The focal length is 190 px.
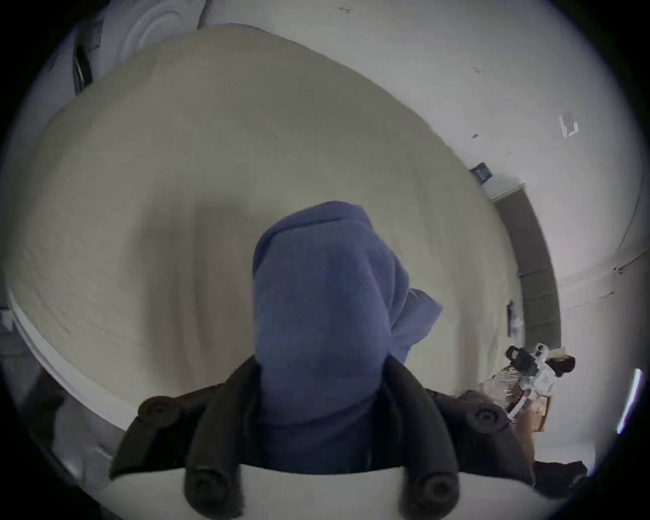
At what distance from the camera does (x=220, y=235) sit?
169mm

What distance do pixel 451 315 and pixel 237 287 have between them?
1.213ft

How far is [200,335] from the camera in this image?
0.136m

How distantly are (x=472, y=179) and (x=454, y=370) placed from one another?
108.1cm

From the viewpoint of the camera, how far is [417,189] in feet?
1.229

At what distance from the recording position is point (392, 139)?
0.407 meters

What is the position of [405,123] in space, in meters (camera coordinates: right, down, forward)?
(0.293, -0.501, 0.545)

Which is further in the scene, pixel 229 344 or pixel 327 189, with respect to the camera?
pixel 327 189

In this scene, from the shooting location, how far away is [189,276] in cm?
14.5

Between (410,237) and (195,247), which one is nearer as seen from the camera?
(195,247)

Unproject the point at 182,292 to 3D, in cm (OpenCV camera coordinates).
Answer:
(-12.6, 2.8, 13.8)

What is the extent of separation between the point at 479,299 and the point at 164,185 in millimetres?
674

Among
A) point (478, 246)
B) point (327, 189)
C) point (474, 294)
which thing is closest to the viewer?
point (327, 189)

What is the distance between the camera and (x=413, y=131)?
0.552 metres

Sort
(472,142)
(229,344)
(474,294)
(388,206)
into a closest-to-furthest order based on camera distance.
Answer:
1. (229,344)
2. (388,206)
3. (474,294)
4. (472,142)

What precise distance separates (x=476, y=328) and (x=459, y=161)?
3.181 ft

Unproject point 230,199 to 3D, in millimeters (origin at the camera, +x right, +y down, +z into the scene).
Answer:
(-101, -66, 183)

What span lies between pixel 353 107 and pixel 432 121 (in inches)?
29.92

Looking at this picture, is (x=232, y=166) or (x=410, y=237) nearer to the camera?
(x=232, y=166)

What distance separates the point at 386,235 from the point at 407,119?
66.7 centimetres

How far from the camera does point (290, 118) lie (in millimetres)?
256

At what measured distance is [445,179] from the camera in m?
0.518

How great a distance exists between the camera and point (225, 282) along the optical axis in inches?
6.34
